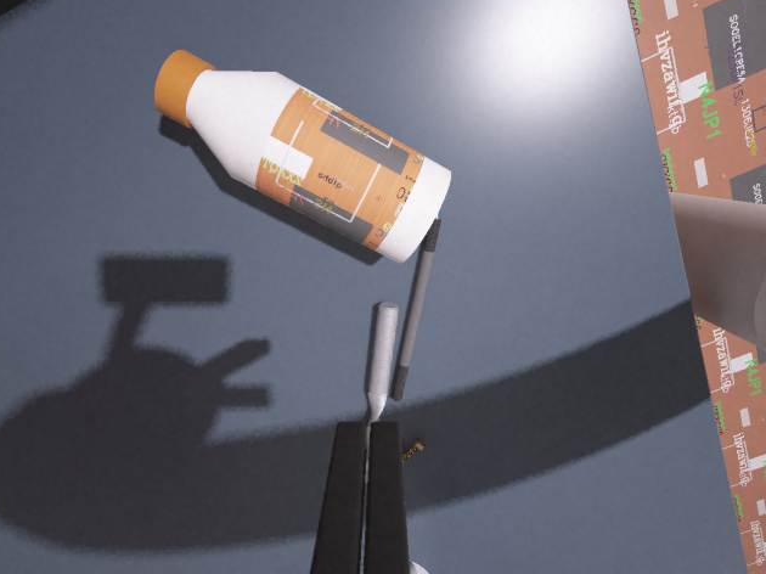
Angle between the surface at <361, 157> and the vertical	63°
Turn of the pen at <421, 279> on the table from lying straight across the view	80°
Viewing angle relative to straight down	19°
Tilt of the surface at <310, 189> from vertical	66°
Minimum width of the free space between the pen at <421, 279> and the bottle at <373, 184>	0.8 centimeters
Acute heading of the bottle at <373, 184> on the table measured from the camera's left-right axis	28°
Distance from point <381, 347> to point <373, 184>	10.8 centimeters
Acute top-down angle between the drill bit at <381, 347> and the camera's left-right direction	83°
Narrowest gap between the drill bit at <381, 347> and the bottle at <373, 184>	3.5 centimeters
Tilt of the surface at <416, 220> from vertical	89°
